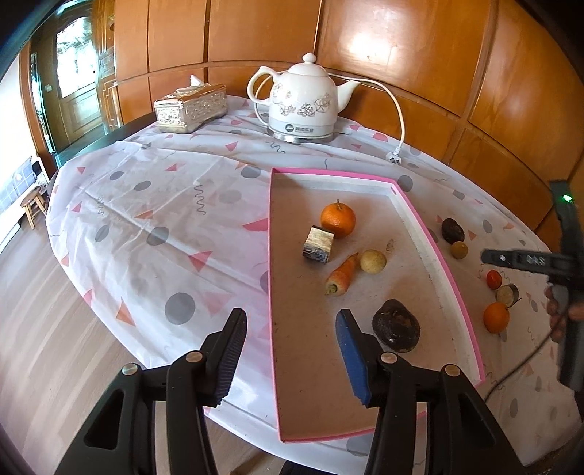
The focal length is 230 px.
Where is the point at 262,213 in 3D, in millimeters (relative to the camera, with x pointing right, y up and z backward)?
(-34, 51, -273)

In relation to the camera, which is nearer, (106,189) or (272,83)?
(106,189)

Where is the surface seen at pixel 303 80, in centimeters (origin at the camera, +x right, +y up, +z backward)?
(2.5, 33.4, -33.6)

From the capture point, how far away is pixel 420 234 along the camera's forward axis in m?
0.250

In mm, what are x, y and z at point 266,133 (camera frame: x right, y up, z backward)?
(-53, 269, -446)

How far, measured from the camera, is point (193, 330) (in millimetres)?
172

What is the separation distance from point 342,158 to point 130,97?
3.823 feet

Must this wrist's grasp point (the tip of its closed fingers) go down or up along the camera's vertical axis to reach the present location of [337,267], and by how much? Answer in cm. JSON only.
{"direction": "up", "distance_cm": 2.2}

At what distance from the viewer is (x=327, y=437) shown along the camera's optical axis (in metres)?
0.105

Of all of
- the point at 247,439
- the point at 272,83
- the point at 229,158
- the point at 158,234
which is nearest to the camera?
the point at 247,439

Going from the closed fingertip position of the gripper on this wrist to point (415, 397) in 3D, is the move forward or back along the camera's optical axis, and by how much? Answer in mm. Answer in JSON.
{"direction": "back", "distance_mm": 80}

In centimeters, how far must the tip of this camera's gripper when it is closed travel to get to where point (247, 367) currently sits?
7.2

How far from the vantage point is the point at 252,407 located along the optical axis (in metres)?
0.149

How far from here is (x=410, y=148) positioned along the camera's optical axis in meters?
0.437

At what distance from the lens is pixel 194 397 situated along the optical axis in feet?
0.175

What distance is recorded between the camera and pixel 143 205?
267mm

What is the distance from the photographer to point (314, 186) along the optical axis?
1.013 ft

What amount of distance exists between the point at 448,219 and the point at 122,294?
451 mm

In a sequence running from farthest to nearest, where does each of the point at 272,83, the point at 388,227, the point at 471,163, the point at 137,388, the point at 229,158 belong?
the point at 272,83 > the point at 471,163 > the point at 229,158 > the point at 388,227 > the point at 137,388

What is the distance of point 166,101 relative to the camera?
1.241 feet

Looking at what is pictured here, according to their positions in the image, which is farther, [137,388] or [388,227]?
[388,227]

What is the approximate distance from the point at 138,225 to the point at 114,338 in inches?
5.61

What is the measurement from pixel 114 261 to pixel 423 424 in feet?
1.190

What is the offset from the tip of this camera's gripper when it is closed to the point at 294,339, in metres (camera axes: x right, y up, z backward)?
(0.004, -0.034, -0.044)

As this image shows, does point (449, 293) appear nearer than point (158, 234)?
Yes

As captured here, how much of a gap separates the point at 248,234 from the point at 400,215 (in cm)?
21.3

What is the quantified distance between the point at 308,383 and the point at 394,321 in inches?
3.24
